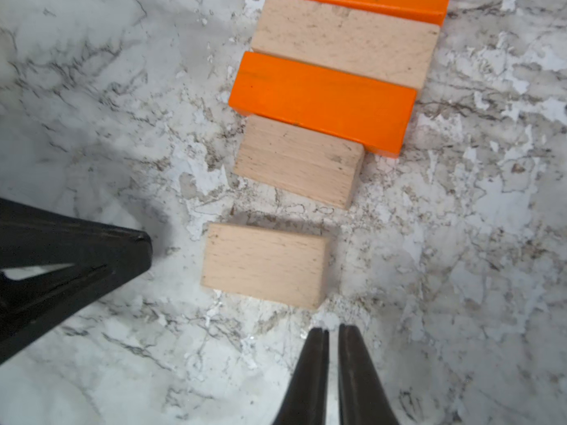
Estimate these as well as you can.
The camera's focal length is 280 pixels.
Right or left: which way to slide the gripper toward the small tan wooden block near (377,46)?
right
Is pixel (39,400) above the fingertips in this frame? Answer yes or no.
No.
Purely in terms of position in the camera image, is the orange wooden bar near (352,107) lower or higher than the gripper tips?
Higher.
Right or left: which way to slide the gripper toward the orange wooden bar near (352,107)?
right
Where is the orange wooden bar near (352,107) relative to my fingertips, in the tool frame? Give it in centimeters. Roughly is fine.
right 1, up 6, forward 7
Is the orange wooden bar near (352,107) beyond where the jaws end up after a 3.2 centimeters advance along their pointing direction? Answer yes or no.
Yes.
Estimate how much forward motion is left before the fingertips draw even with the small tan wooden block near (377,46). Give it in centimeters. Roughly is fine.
8
